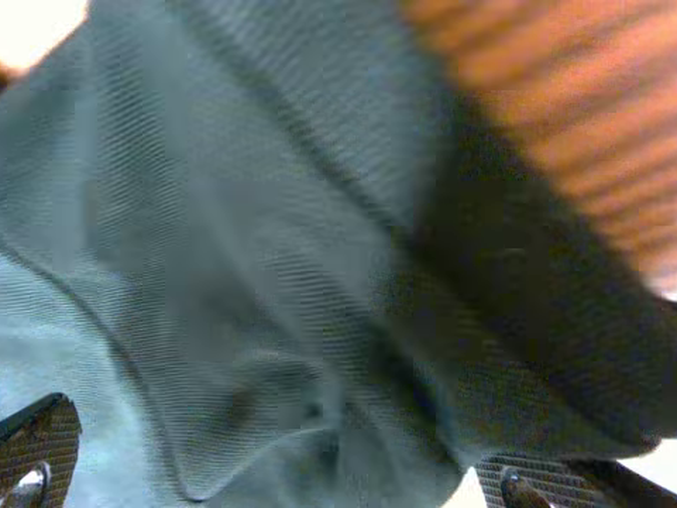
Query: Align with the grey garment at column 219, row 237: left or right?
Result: For the grey garment, it's left.
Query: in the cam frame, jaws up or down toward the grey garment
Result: Up, in the image.
